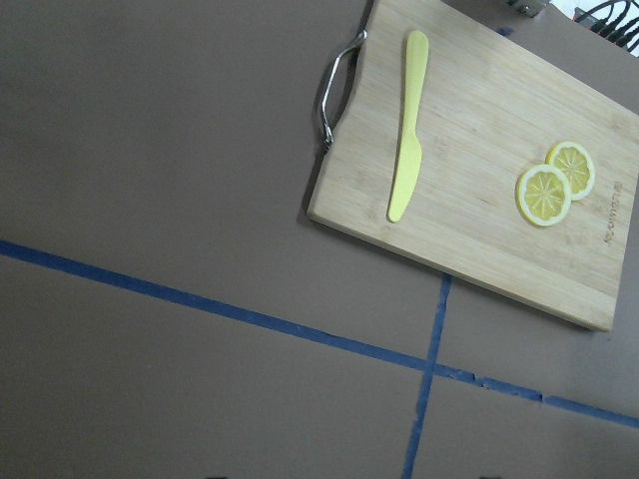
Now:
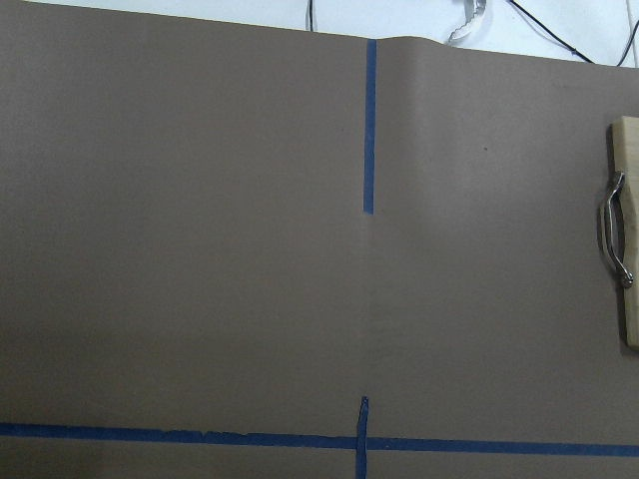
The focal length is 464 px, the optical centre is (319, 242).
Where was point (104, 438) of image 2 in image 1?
out of view
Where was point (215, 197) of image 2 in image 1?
out of view
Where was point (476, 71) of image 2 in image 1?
out of view
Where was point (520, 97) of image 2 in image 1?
out of view
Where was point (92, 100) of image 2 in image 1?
out of view
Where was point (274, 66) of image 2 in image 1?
out of view
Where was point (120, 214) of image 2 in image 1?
out of view
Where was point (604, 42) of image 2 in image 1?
out of view
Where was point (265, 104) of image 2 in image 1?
out of view
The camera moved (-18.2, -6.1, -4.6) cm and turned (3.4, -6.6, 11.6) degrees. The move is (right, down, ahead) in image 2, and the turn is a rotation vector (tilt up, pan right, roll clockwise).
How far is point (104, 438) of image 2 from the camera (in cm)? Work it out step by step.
Same point in image 1: out of view, so can't triangulate
Depth by eye ≈ 37.6 cm
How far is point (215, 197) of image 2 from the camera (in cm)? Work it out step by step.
Same point in image 1: out of view, so can't triangulate
Depth by eye ≈ 43.4 cm
